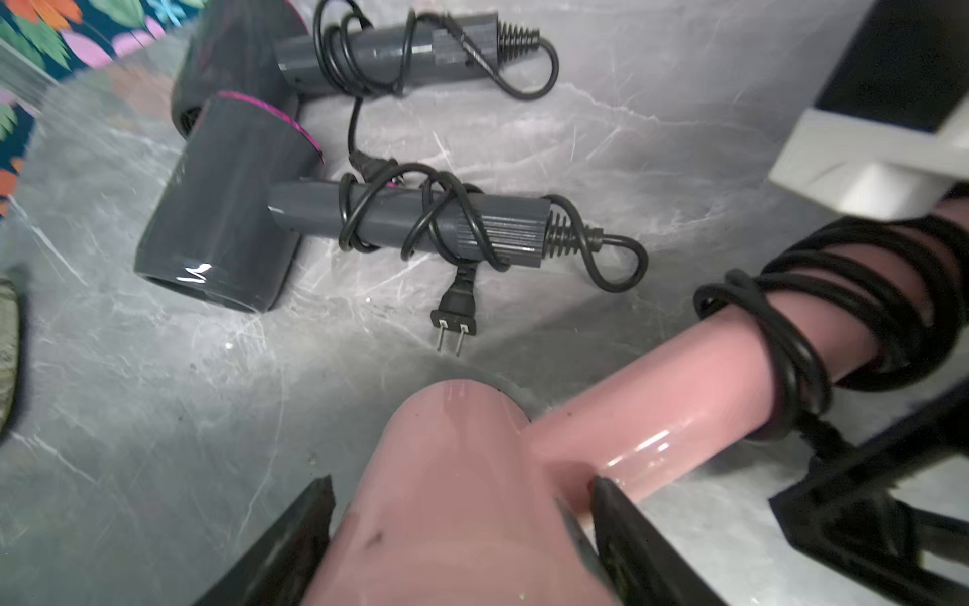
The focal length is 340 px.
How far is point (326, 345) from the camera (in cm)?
21.7
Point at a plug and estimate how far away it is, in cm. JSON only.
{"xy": [452, 316], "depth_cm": 18.6}
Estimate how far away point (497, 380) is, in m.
0.185
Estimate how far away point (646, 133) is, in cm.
21.2
